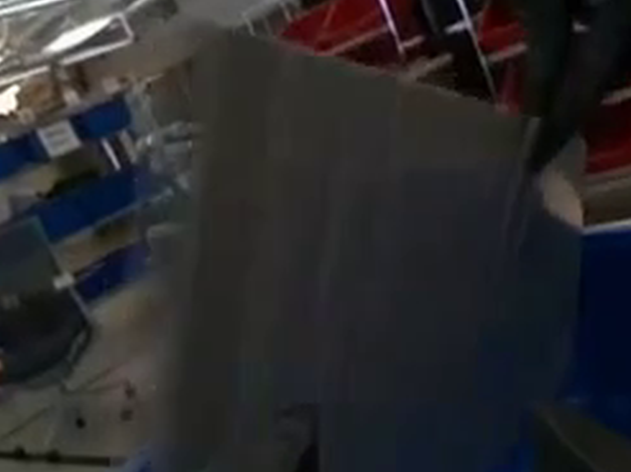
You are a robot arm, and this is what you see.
estimated depth of the spot at [494, 197] = 357 mm
estimated depth of the spot at [52, 355] = 4053 mm
estimated depth of the spot at [49, 396] = 4385 mm
estimated depth of the spot at [34, 243] = 4176 mm
estimated depth of the spot at [622, 77] = 363 mm
